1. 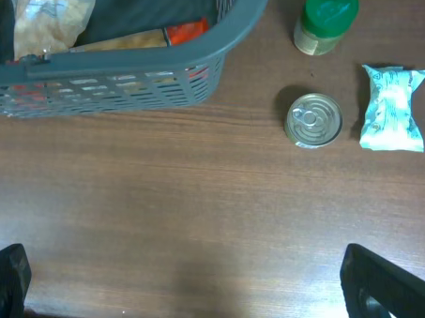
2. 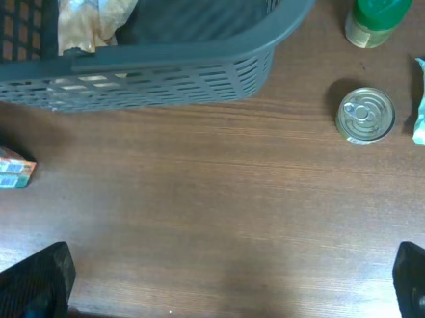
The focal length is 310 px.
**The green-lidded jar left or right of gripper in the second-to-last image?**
Right.

